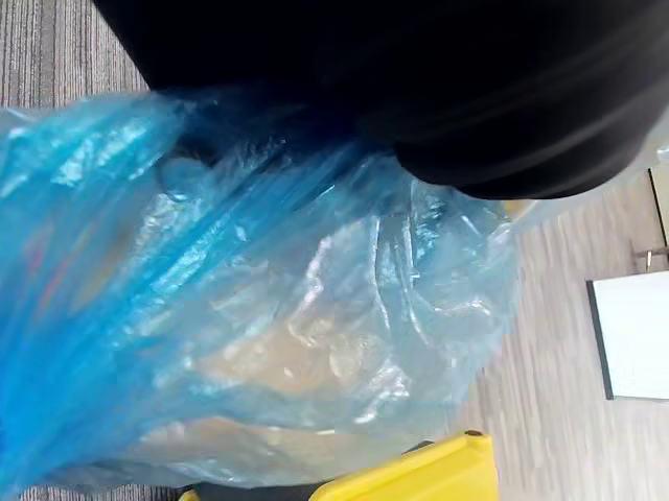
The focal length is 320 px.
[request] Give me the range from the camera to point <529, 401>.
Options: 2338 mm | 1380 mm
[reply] 1380 mm
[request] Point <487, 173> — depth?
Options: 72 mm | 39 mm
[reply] 72 mm
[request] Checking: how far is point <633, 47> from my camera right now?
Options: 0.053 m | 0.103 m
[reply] 0.053 m
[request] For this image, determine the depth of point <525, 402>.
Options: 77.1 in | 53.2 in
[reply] 53.2 in
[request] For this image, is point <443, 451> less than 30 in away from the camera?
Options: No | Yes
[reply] Yes
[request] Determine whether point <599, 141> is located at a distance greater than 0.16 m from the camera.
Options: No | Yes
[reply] No
